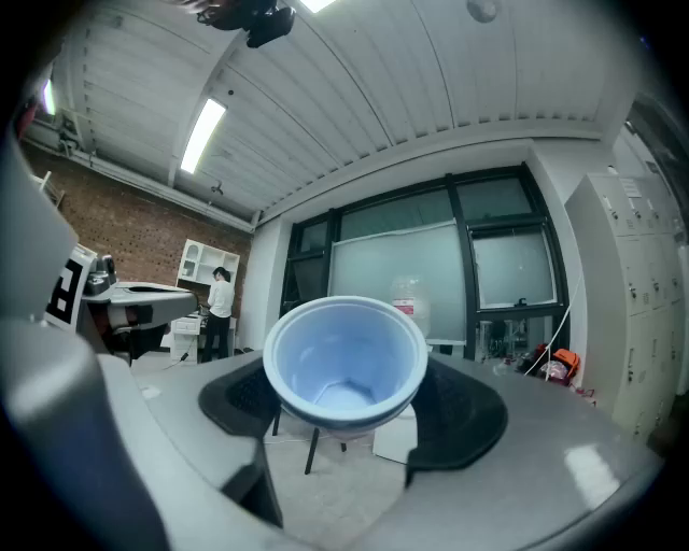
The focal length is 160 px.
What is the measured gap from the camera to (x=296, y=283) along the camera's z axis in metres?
2.616

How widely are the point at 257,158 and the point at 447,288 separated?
8.764 feet

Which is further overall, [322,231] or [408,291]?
[322,231]

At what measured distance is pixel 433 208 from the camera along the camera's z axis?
1.712m

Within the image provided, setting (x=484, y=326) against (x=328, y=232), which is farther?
(x=328, y=232)

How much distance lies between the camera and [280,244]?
2.622m

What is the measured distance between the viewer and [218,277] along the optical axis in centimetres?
201.9

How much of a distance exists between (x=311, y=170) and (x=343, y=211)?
0.744 meters

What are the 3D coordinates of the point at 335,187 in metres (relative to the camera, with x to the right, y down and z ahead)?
(-0.181, -1.139, 2.040)

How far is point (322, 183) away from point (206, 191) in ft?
6.909

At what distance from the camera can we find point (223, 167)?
170.9cm

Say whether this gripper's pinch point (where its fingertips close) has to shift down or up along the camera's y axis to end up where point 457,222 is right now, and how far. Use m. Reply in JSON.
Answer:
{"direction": "up", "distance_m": 0.543}

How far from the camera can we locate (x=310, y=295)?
7.787 ft

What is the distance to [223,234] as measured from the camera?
2.689 m

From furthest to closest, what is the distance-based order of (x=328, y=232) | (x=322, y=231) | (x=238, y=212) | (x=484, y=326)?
(x=238, y=212)
(x=322, y=231)
(x=328, y=232)
(x=484, y=326)

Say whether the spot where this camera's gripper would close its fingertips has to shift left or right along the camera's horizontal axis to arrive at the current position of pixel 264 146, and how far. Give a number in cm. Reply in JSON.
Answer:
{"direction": "left", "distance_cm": 99.7}

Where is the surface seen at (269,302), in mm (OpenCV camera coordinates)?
(-1236, 478, 2373)

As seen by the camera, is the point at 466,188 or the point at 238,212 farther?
the point at 238,212

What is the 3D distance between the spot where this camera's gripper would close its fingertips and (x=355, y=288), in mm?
1859

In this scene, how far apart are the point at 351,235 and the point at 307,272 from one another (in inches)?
35.54

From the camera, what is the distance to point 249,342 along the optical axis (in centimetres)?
247.9

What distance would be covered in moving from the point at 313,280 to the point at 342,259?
583mm

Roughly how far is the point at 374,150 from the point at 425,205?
898 millimetres

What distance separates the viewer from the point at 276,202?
8.843 feet

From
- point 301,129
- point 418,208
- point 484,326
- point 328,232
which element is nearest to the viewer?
point 484,326

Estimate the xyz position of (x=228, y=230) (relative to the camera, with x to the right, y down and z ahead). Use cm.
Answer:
(-240.1, -83.2, 277.5)

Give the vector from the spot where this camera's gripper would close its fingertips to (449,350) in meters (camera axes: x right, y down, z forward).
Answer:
(0.948, 0.678, 1.191)
